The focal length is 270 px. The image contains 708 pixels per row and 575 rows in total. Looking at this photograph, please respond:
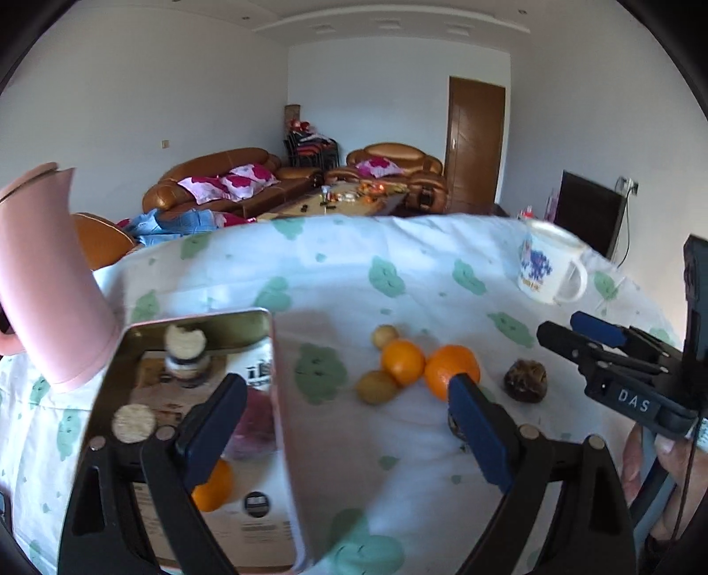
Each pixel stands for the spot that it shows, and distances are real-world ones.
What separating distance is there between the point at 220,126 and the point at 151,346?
3.418 m

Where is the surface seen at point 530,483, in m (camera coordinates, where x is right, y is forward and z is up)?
(0.046, 0.044, -0.045)

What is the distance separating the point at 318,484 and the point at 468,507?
10.1 centimetres

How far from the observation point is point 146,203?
1.853 meters

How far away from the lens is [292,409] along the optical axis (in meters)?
0.194

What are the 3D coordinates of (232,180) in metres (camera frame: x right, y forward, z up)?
(-1.100, 2.274, 1.187)

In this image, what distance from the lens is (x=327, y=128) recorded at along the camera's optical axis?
12.124 feet

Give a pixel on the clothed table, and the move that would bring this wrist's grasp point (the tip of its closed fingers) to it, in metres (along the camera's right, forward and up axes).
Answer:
(336,266), offset (-0.012, 0.216, 0.082)

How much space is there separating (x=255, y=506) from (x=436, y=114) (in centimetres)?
446.1

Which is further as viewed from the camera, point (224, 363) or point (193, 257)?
point (193, 257)

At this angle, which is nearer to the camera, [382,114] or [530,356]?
[530,356]

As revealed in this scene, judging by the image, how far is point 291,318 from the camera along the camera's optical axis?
28.3cm

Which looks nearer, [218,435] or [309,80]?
[218,435]

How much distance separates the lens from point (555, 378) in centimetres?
20.4

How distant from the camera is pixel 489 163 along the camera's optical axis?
336.0cm

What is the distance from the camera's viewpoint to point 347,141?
12.277 ft

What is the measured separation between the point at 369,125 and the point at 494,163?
6.657 feet

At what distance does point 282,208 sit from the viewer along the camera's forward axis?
1744 millimetres
